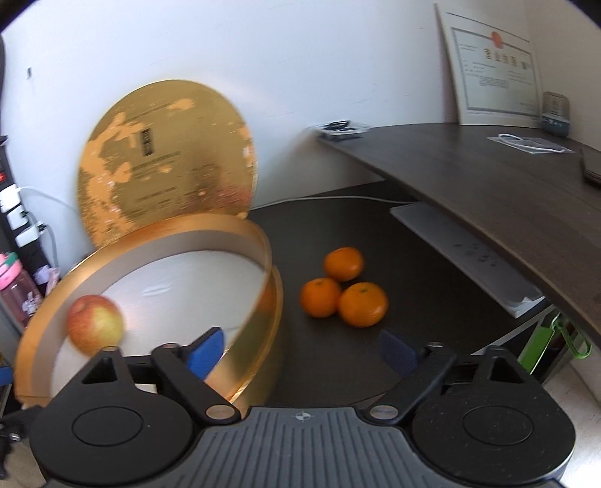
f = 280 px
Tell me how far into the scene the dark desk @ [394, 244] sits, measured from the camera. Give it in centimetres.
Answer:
Approx. 39.8 cm.
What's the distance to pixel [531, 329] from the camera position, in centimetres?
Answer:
Approx. 32.8 cm.
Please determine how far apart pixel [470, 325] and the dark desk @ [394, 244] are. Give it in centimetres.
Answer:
Approx. 17.7 cm.
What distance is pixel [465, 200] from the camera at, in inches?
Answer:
Approx. 8.0 in.
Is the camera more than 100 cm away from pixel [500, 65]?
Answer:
Nope.
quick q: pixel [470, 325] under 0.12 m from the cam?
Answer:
Nope.
